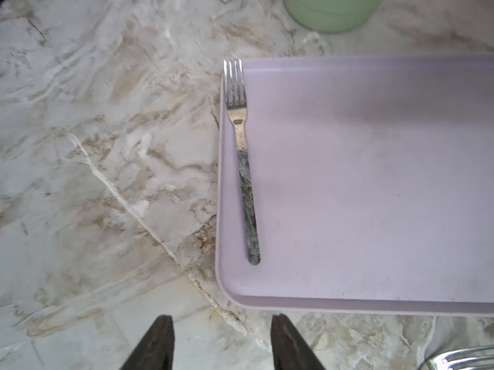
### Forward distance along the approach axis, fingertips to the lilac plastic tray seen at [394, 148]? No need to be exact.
18 centimetres

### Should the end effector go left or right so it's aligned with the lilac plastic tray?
Right

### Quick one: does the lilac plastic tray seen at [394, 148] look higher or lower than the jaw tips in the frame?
Higher

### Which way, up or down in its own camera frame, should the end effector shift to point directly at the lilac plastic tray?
Up

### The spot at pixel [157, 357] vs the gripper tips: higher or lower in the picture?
Lower

